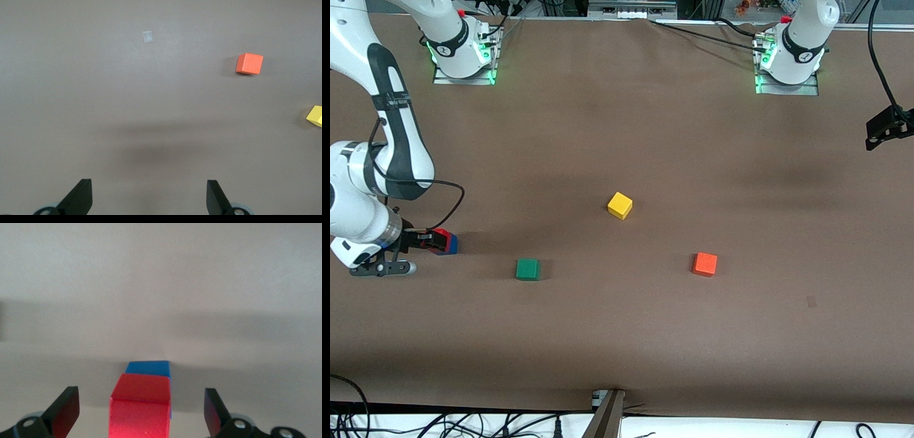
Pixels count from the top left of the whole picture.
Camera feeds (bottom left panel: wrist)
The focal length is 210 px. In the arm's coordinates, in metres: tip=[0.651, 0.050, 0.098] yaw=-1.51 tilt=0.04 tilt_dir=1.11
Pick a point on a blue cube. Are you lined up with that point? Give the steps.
Blue cube: at (148, 368)
Spot straight below the gripper: (151, 355)
Offset right in the image ≈ -0.003 m
Offset up in the image ≈ -0.009 m
Image right, in the arm's axes = (cos(yaw), sin(yaw)) = (cos(-1.51), sin(-1.51)) = (0.061, -0.998)
Image up, in the arm's axes = (-sin(yaw), cos(yaw)) = (0.998, 0.061)
Move = offset right × image right + offset up × image up = -0.003 × (0.061, -0.998) + (-0.009) × (0.998, 0.061) = (-0.009, 0.002) m
Goal = tip + move = (0.651, 0.050) + (-0.009, 0.002) = (0.642, 0.052) m
Distance to move = √((-0.009)² + 0.002²) = 0.009 m
Lined up (within 0.02 m)? 0.009 < 0.02, so yes
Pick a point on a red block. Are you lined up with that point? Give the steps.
Red block: at (140, 417)
Spot straight below the gripper: (151, 355)
Offset right in the image ≈ -0.005 m
Offset up in the image ≈ -0.026 m
Image right, in the arm's axes = (cos(yaw), sin(yaw)) = (cos(-1.51), sin(-1.51)) = (0.061, -0.998)
Image up, in the arm's axes = (-sin(yaw), cos(yaw)) = (0.998, 0.061)
Move = offset right × image right + offset up × image up = -0.005 × (0.061, -0.998) + (-0.026) × (0.998, 0.061) = (-0.026, 0.003) m
Goal = tip + move = (0.651, 0.050) + (-0.026, 0.003) = (0.625, 0.053) m
Distance to move = √((-0.026)² + 0.003²) = 0.026 m
Lined up (within 0.02 m)? 0.026 ≥ 0.02, so no
